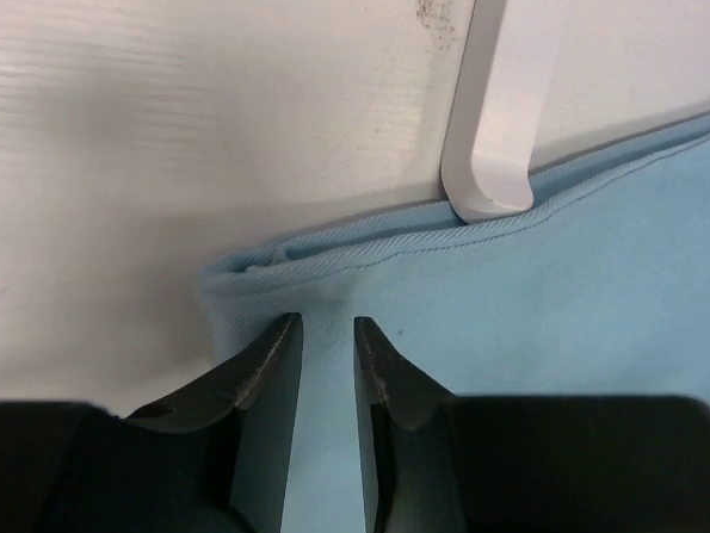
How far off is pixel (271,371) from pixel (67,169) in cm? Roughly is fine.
9cm

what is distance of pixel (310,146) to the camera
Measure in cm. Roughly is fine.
17cm

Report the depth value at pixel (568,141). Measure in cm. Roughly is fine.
22cm

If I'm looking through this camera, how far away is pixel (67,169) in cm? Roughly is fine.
13cm

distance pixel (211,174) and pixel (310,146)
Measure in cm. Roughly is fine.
4cm

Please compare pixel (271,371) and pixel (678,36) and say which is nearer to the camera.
pixel (271,371)

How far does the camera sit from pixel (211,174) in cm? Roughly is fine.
15cm

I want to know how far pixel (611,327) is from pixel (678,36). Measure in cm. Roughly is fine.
16cm

